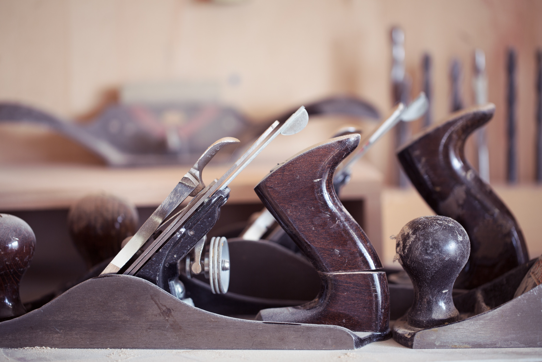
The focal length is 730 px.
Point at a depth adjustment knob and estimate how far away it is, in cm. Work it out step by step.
Location: (211, 263)
Edges: (201, 237), (221, 293)
Apparent size = √((221 − 201)² + (293 − 237)²) = 59 px
Real size ≈ 3.6 cm
Distance = focal length × real size ÷ apparent size = 730 × 3.6 ÷ 59 = 44.5 cm
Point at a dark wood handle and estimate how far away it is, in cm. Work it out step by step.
Location: (465, 195)
Edges: (435, 127), (500, 273)
Apparent size = √((500 − 435)² + (273 − 127)²) = 160 px
Real size ≈ 11.0 cm
Distance = focal length × real size ÷ apparent size = 730 × 11.0 ÷ 160 = 50.2 cm
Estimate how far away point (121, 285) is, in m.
0.425
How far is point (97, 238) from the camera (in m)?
0.545
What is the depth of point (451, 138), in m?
0.505
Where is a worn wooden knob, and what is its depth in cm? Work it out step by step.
Location: (433, 267)
Edges: (431, 326), (434, 216)
Apparent size = √((434 − 431)² + (326 − 216)²) = 110 px
Real size ≈ 6.3 cm
Distance = focal length × real size ÷ apparent size = 730 × 6.3 ÷ 110 = 41.8 cm
